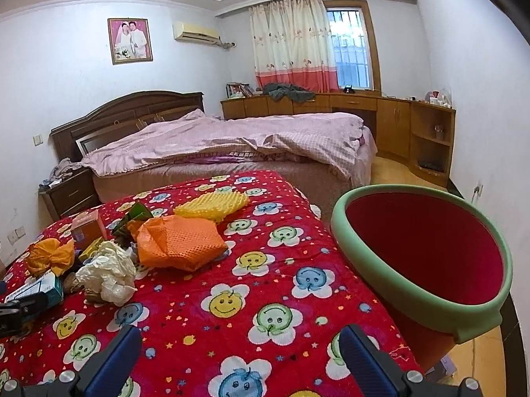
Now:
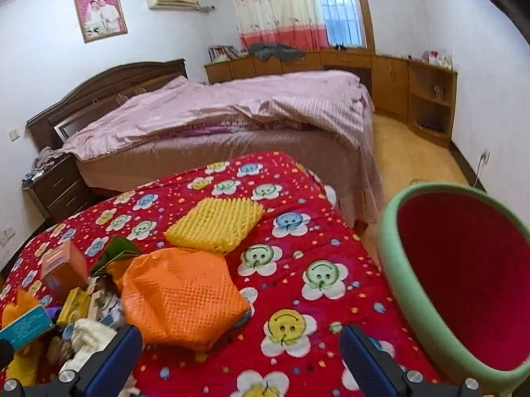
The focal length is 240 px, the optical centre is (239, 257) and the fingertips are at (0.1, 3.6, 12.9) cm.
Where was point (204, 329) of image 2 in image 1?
[194, 253]
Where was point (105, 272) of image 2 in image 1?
[124, 230]
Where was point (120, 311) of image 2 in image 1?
[133, 248]
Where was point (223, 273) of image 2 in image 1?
[212, 227]
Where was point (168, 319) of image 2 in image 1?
[169, 246]
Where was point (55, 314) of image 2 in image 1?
[78, 253]
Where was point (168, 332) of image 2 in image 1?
[168, 254]
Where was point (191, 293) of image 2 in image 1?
[187, 234]
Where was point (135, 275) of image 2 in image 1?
[149, 226]
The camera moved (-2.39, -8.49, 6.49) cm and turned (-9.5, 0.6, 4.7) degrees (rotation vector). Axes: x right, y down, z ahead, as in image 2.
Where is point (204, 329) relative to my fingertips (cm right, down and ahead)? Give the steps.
Same point in image 1: (194, 253)
Lens distortion: small
Without the rotation = (194, 253) rotated by (9.5, -0.6, -4.7) degrees = (189, 217)
Parallax in y = 217 - 329 = -112 px
Pixels from centre = 217 - 257 = -40 px
Depth = (focal length × move down - pixels from centre × move ahead) / parallax = (240 × (-8.49) - (-40) × 6.49) / (-112) = (-2037.6 - (-259.6)) / (-112) = -1778 / (-112) = 15.9 cm
Right of the camera ≈ -2.4 cm
Down from the camera ≈ 4.9 cm
From the fingertips = (right, down, depth) - fingertips = (-2.4, 4.9, 15.9) - (0.1, 3.6, 12.9) = (-2.5, 1.3, 3.0) cm
Would the fingertips close on that exact spot? no
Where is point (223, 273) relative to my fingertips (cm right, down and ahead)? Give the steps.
Same point in image 1: (212, 227)
Lens distortion: small
Without the rotation = (212, 227) rotated by (9.5, -0.6, -4.7) degrees = (204, 188)
Parallax in y = 188 - 273 = -85 px
Pixels from centre = 188 - 257 = -69 px
Depth = (focal length × move down - pixels from centre × move ahead) / parallax = (240 × (-8.49) - (-69) × 6.49) / (-85) = (-2037.6 - (-447.81)) / (-85) = -1589.79 / (-85) = 18.7 cm
Right of the camera = (x - centre x) × depth / focal length = (223 - 239) × 18.7 / 240 = -1.2 cm
Down from the camera = (y - centre y) × depth / focal length = (273 - 257) × 18.7 / 240 = 1.2 cm
From the fingertips = (right, down, depth) - fingertips = (-1.2, 1.2, 18.7) - (0.1, 3.6, 12.9) = (-1.3, -2.4, 5.8) cm
Would the fingertips close on that exact spot? no
